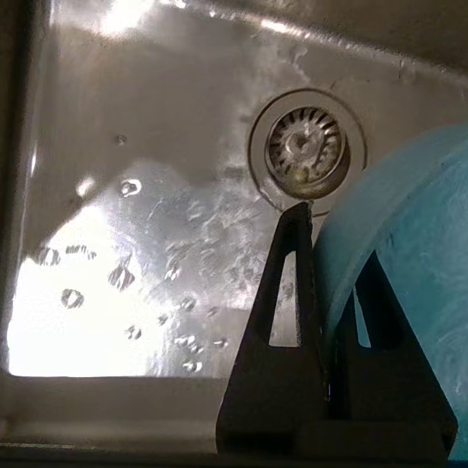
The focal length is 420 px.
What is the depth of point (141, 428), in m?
0.351
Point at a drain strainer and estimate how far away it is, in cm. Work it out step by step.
Location: (307, 148)
Edge pixels: (265, 196), (343, 104)
Apparent size = sqrt((343 - 265)**2 + (196 - 104)**2) = 121 px
True size ~ 10.8 cm
Depth = focal length * true size / apparent size = 420 * 10.8 / 121 = 37.5 cm
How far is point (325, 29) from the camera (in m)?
0.358
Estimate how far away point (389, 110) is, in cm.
39.1
